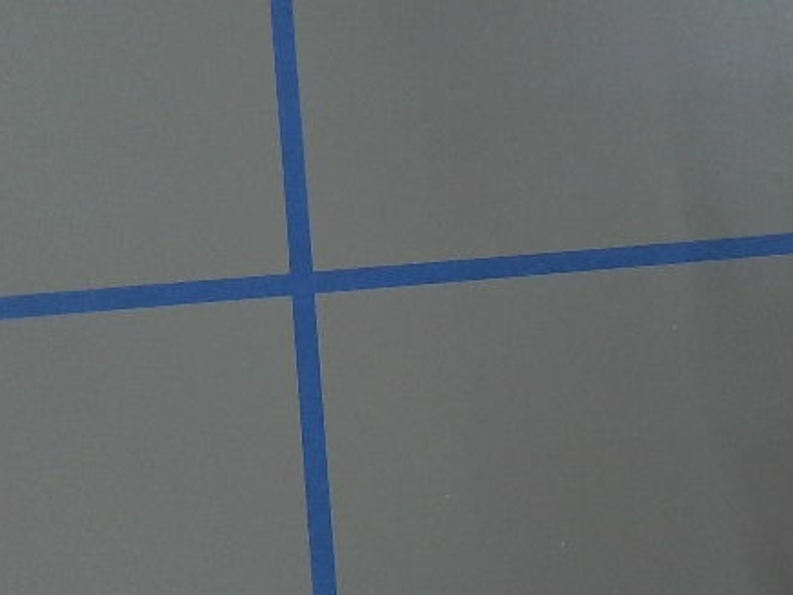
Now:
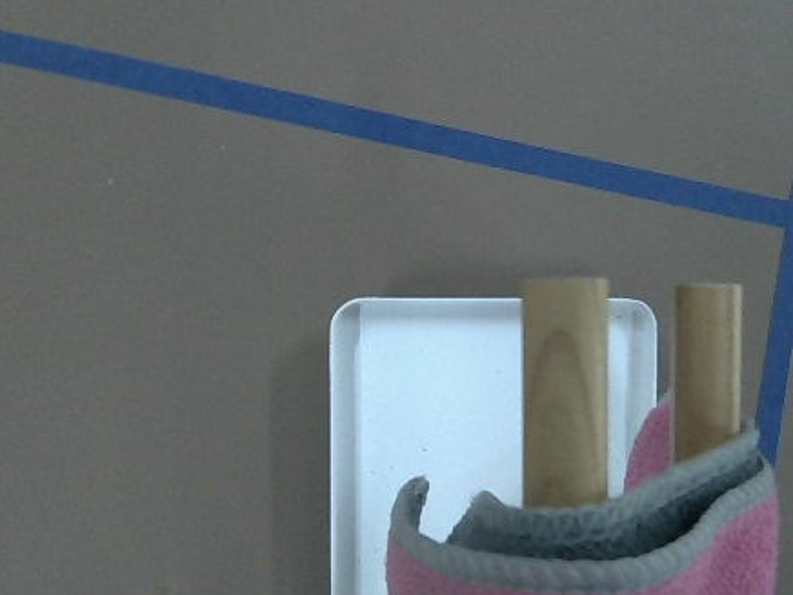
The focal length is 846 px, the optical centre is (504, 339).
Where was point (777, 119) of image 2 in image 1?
out of view
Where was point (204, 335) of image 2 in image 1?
[769, 400]
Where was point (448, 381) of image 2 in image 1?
out of view
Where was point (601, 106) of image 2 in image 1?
out of view
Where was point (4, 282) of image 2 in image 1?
[643, 399]
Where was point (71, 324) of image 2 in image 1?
[690, 415]
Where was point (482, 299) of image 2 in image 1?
out of view
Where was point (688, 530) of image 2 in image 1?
out of view
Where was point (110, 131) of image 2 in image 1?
[675, 287]
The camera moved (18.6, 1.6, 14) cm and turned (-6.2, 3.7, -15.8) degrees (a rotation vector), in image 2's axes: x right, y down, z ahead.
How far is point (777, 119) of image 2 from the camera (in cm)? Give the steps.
Match in image 1: out of view, so can't triangulate
Depth by eye ~ 29.9 cm
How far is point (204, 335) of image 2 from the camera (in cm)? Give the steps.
Match in image 1: (769, 400)
Lens distortion: small
Without the rotation = (769, 400) rotated by (6.2, -3.7, 15.8) degrees = (696, 370)
Shift in x = 696 - 204 = 492 px
Pixels from centre = 696 - 504 = 192 px
Depth = (focal length * move right - pixels from centre * move ahead) / shift = (846 * 18.6 - 192 * 14) / 492 = (15735.6 - 2688) / 492 = 13047.6 / 492 = 26.5 cm
